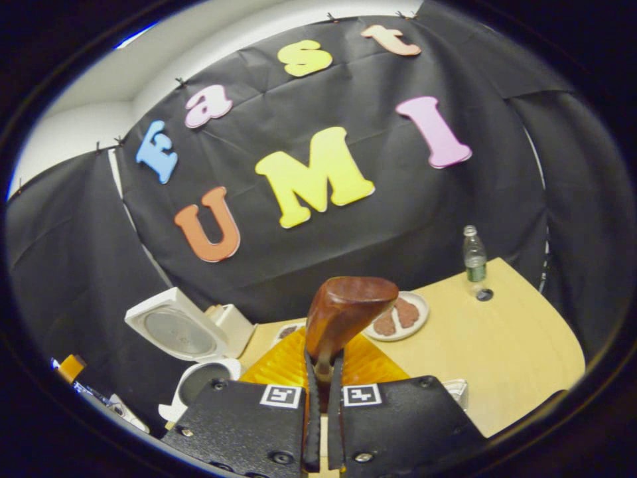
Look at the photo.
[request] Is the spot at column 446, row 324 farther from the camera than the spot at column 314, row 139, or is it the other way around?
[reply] The spot at column 314, row 139
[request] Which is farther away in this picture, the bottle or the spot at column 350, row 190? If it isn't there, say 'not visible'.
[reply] The spot at column 350, row 190
